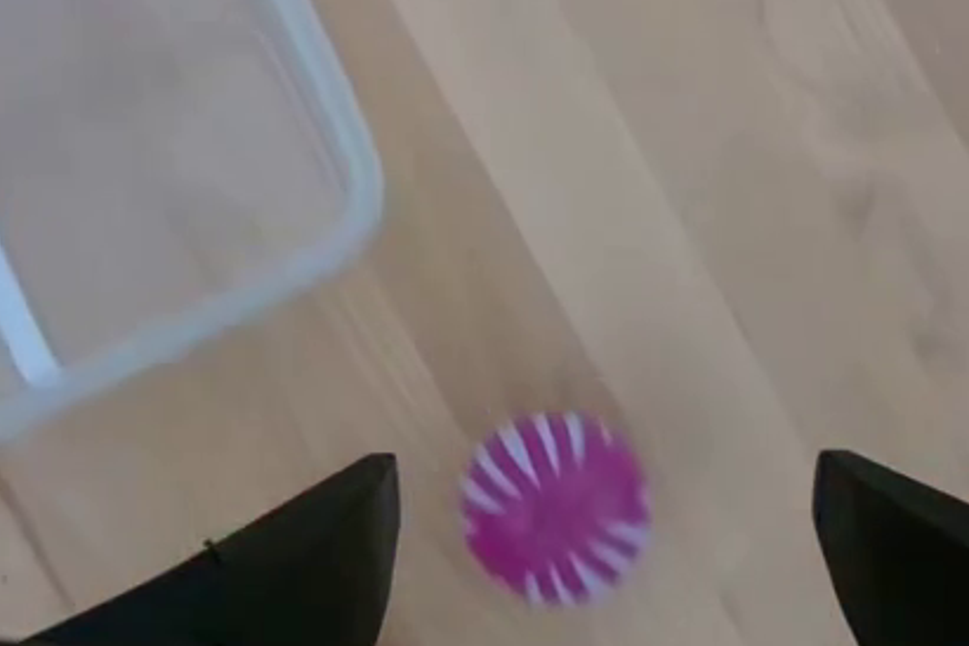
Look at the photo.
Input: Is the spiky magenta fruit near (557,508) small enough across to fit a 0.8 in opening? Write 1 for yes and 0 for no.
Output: 0
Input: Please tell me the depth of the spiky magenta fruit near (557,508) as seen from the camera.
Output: I'd estimate 21 cm.
